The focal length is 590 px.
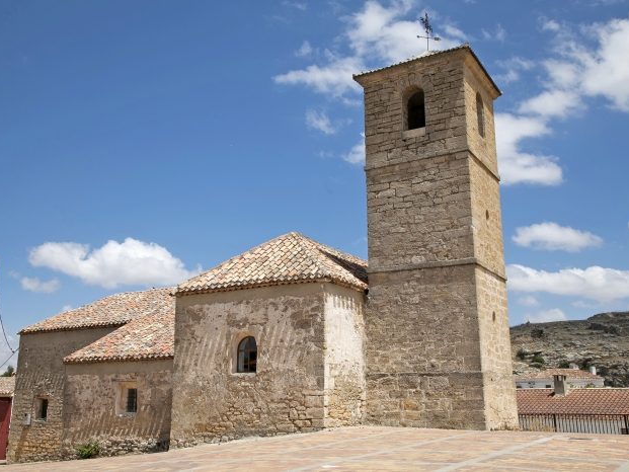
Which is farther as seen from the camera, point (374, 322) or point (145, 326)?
point (145, 326)

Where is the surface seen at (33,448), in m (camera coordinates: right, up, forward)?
(-9.19, -6.95, 19.25)

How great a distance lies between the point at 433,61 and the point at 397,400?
8.43 metres

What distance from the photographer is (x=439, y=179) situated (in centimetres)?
1454

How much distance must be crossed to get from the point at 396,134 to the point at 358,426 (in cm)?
725

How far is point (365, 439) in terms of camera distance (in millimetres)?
11017

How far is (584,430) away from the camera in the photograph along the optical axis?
2389 cm

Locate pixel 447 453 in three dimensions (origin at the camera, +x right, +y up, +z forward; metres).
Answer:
(1.96, -3.20, 8.81)

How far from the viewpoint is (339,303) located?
1366 centimetres

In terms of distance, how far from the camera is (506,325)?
15.5m

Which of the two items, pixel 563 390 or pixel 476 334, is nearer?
pixel 476 334

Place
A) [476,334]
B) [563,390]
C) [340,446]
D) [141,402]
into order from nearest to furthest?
[340,446], [476,334], [141,402], [563,390]

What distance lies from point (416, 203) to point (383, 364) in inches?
157

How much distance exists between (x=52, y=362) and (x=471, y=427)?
15.1 metres

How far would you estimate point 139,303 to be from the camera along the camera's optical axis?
21.7 meters

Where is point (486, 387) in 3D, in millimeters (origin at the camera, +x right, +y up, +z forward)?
(3762, -3311, 13074)

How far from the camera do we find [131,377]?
16216mm

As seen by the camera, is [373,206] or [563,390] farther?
[563,390]

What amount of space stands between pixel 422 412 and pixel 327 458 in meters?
5.49

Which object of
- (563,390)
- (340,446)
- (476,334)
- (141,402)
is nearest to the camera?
(340,446)

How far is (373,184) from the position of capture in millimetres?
15305

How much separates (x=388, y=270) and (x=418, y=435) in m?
4.16

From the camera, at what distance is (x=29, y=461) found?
19026 mm
